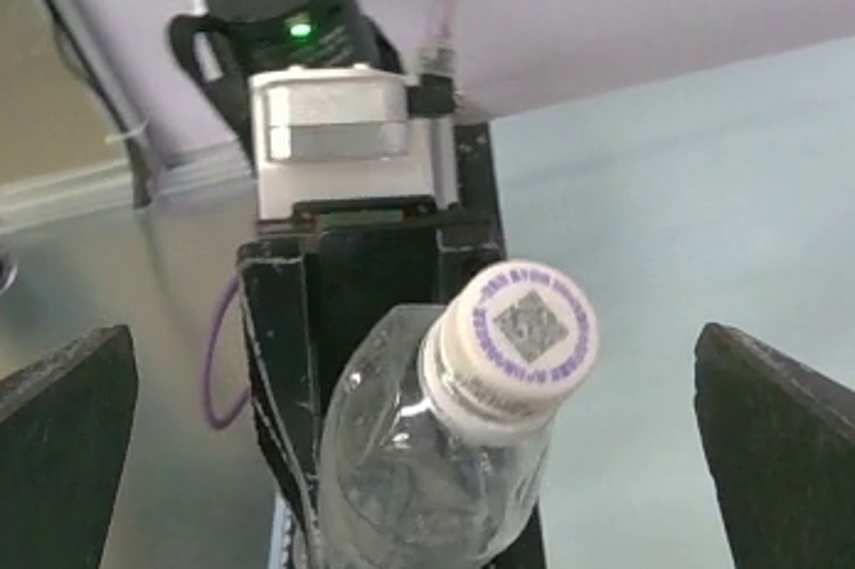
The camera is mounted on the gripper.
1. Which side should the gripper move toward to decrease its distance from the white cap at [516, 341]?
Right
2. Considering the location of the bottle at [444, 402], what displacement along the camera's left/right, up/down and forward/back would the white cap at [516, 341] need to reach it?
1.4 centimeters left, 1.4 centimeters down, 1.1 centimeters forward
